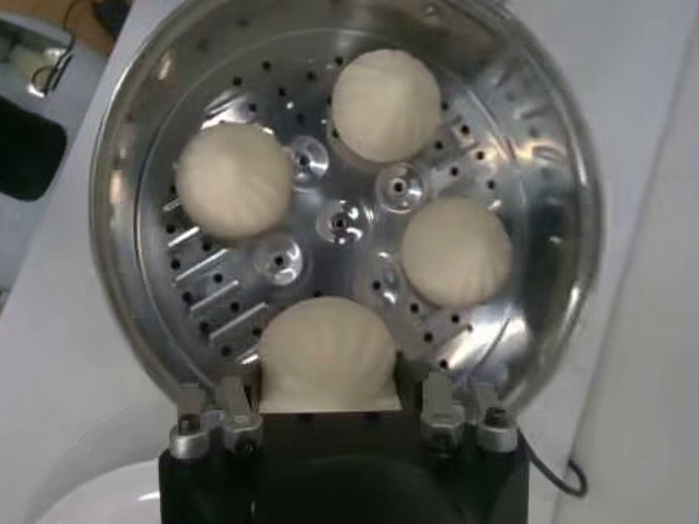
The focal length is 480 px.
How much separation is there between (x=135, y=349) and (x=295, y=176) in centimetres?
15.1

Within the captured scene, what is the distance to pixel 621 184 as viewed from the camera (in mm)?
540

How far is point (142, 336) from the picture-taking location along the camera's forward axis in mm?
240

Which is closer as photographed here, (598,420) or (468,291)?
(468,291)

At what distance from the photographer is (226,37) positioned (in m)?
0.29

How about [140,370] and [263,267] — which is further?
[140,370]

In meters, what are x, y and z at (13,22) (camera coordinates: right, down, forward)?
(-0.719, -0.514, 0.967)

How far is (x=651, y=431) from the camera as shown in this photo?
1.699 ft

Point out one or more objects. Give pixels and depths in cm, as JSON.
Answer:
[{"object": "steamer", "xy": [130, 129], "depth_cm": 26.0}]

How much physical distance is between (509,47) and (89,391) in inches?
17.89

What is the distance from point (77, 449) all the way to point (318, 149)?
36.2 cm

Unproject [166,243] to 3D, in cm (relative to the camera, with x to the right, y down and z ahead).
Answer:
(-11.8, -1.2, 29.9)

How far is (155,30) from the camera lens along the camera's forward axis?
255 millimetres

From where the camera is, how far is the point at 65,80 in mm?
992

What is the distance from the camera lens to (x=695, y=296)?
0.54 metres

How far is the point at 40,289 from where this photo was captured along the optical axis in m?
0.44

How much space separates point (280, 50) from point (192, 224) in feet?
0.43
